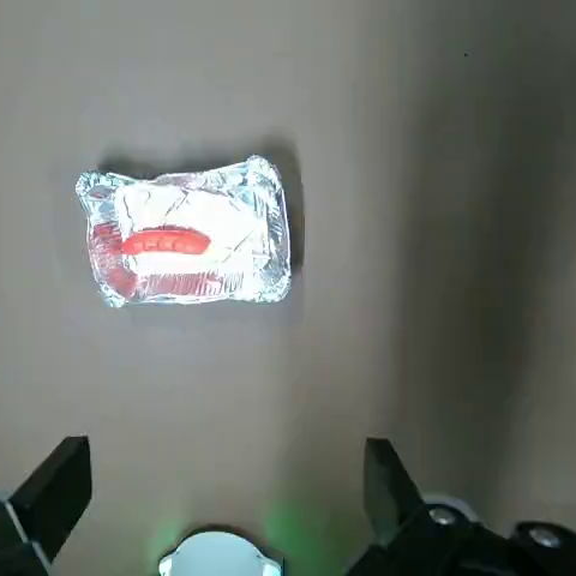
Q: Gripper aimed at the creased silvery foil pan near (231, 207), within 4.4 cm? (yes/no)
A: No
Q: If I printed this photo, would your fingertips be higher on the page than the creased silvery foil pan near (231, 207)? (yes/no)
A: No.
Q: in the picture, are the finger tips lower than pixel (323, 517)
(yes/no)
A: No.
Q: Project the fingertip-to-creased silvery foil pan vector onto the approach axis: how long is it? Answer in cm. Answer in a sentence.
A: The remaining forward travel before the fingers are even with the creased silvery foil pan is 38.3 cm.
